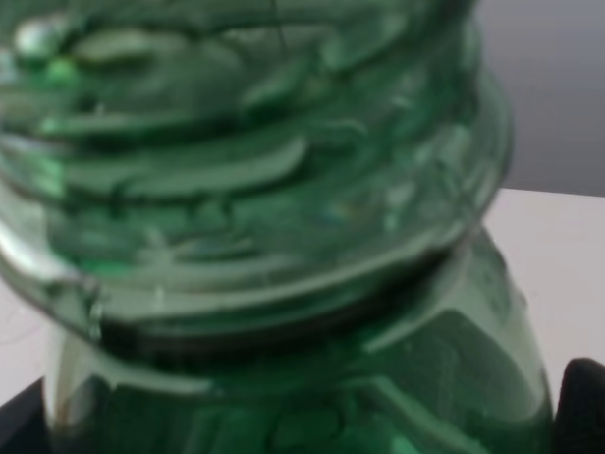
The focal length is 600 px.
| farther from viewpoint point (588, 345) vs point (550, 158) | point (550, 158) |
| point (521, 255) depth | 30.2 cm |
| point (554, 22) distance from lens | 39.6 cm |
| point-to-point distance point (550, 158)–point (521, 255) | 18.7 cm |
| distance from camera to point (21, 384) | 28.1 cm |
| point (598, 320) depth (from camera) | 27.0 cm |
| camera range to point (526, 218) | 32.0 cm |
